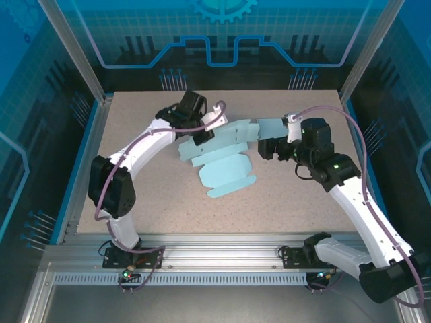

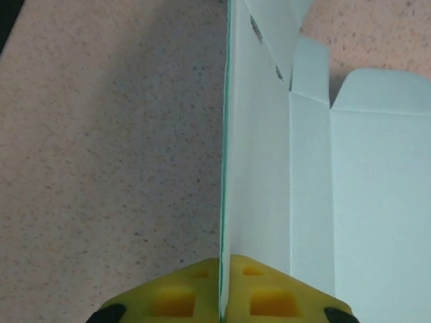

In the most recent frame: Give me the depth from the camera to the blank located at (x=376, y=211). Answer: approx. 22.2 cm
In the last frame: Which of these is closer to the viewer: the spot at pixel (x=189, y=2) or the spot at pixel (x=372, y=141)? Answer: the spot at pixel (x=372, y=141)
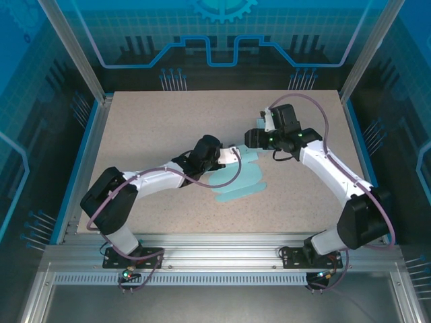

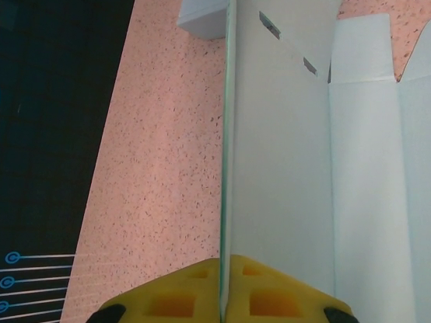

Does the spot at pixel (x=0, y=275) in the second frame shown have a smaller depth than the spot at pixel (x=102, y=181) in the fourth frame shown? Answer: yes
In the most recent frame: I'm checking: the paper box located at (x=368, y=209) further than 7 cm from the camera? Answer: yes
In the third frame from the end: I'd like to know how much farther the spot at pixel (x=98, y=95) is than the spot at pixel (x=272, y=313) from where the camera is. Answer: approx. 25.4 cm
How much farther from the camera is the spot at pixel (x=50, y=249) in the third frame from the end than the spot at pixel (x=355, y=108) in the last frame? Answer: 12.7 cm
